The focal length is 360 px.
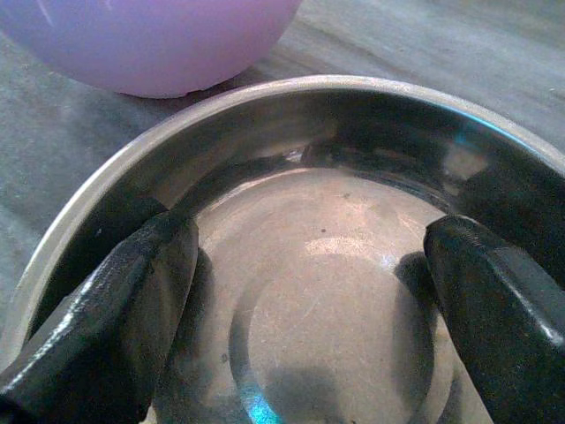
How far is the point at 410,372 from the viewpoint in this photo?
0.091 meters

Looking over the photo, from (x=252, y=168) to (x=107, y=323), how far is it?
0.232ft

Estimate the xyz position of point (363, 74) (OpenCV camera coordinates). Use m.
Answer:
(0.039, -0.062, 0.168)

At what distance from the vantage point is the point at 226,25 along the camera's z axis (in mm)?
113

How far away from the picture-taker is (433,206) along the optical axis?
118 mm

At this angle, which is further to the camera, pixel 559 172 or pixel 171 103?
pixel 171 103

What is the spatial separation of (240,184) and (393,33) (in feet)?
0.449

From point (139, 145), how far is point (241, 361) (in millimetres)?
62

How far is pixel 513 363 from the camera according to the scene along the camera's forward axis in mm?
62

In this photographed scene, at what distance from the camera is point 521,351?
6.0 cm

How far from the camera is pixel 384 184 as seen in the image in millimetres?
122

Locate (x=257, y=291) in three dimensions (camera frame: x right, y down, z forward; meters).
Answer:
(-0.007, 0.025, 0.102)

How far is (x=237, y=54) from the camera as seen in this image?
0.126 meters

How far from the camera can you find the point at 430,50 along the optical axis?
185 millimetres

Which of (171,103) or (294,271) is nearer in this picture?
(294,271)

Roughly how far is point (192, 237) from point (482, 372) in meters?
0.073

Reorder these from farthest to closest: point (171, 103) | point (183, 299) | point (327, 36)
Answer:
point (327, 36)
point (171, 103)
point (183, 299)

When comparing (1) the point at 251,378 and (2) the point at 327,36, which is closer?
(1) the point at 251,378

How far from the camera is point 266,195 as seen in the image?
119 millimetres

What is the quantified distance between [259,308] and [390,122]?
6.9cm

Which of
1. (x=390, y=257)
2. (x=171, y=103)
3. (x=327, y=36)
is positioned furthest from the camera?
(x=327, y=36)

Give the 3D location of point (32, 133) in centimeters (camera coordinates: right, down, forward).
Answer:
(-9.0, -2.6, 12.9)

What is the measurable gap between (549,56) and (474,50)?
4.1 centimetres
